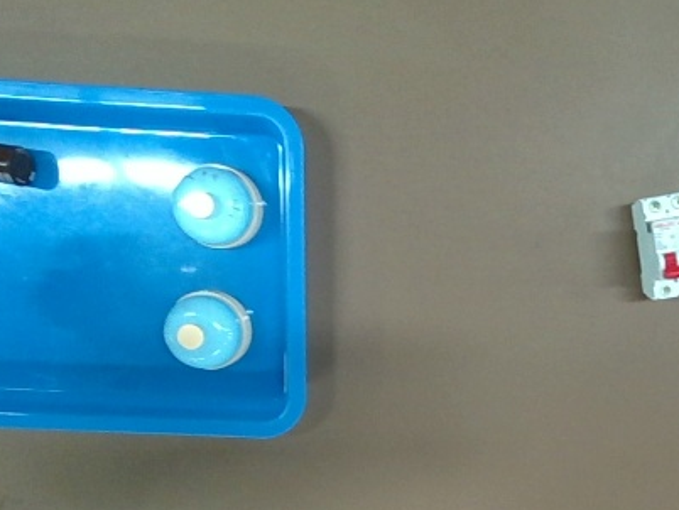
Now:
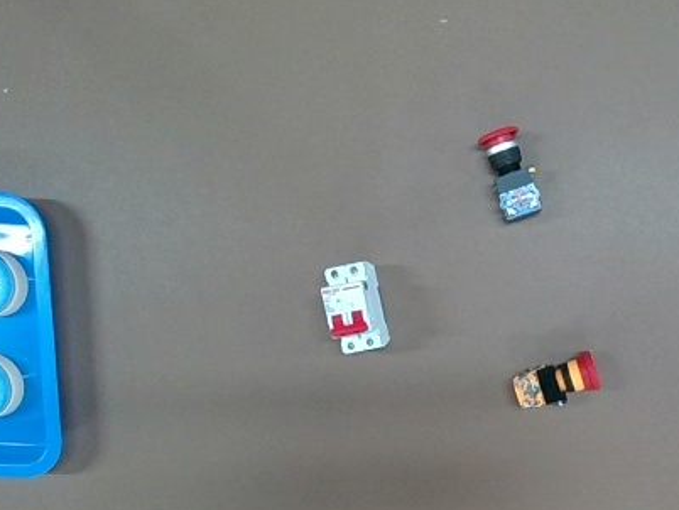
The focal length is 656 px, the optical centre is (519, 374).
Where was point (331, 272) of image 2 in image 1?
[651, 203]
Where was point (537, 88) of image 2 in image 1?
out of view
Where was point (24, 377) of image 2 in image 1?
[252, 319]
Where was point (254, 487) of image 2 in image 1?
[513, 449]
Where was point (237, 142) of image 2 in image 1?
[527, 45]
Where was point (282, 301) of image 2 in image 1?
[565, 237]
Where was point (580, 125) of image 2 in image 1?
out of view
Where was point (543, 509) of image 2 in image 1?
out of view
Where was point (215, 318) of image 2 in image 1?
[484, 254]
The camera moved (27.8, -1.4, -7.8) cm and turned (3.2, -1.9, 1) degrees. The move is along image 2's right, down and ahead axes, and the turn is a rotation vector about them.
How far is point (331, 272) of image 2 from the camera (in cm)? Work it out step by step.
Match in image 1: (651, 203)
Lens distortion: small
Without the rotation = (651, 203) rotated by (-3.2, 1.9, -1) degrees = (669, 238)
Disparity in x = 669 - 331 = 338 px
Pixels from centre = 669 - 519 = 150 px
Depth = (focal length * move right - pixels from centre * move ahead) / disparity = (656 * 27.8 - 150 * (-7.8)) / 338 = (18236.8 - (-1170)) / 338 = 19406.8 / 338 = 57.4 cm
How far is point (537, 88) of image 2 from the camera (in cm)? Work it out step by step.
Match in image 1: out of view, so can't triangulate
Depth ~ 58.8 cm
